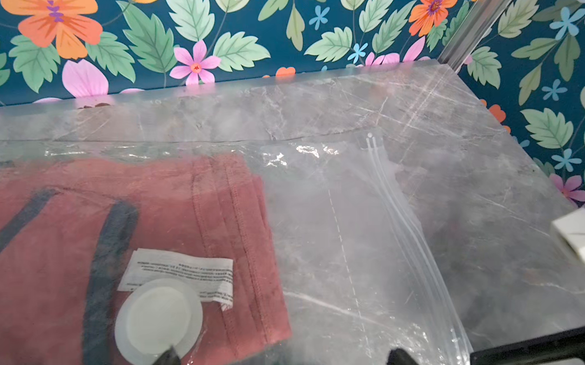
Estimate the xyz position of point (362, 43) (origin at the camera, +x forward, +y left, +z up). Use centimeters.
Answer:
(43.0, -10.4, 19.2)

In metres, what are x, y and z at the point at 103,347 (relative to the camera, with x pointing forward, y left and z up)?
(0.188, 0.136, -0.112)

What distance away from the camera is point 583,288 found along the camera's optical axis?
30.9 cm

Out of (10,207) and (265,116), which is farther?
(265,116)

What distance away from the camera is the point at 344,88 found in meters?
0.419

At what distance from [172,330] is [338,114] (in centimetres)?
30.5

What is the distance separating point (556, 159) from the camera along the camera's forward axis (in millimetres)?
437

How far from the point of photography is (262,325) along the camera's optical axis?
20.1 centimetres

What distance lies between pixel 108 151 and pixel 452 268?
0.371 m

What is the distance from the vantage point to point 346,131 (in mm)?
365

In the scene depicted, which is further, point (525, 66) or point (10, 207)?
point (525, 66)

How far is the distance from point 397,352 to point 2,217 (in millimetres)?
301

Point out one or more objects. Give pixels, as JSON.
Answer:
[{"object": "white valve cap", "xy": [157, 326]}]

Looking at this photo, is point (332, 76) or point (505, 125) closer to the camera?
point (332, 76)

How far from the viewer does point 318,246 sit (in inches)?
10.47

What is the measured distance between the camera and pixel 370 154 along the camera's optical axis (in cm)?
35.1

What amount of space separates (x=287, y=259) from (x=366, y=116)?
0.234m

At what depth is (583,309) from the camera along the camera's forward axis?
0.294 metres
